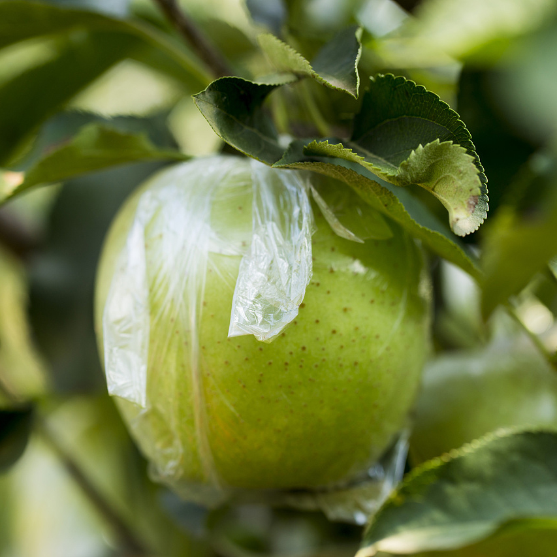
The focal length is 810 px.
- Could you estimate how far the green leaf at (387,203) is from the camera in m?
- 0.175 m.
